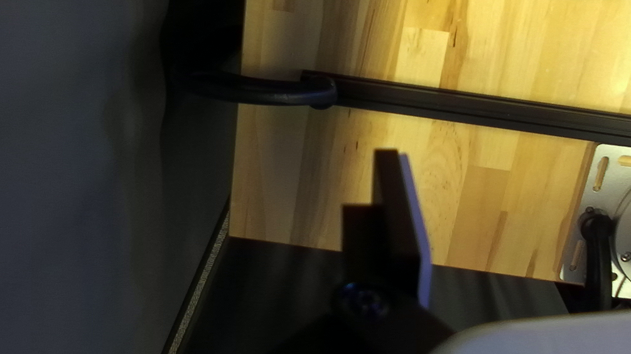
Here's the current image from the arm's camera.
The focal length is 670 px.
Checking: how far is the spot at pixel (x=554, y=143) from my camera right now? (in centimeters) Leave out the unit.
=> 52.3
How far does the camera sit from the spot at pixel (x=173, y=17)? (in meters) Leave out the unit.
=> 0.601
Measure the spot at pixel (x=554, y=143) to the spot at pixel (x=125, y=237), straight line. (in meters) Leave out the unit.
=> 0.376
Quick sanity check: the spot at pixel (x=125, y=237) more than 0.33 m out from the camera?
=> Yes
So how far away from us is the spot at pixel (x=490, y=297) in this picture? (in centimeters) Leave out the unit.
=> 56.4
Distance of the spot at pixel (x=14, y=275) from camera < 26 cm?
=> No
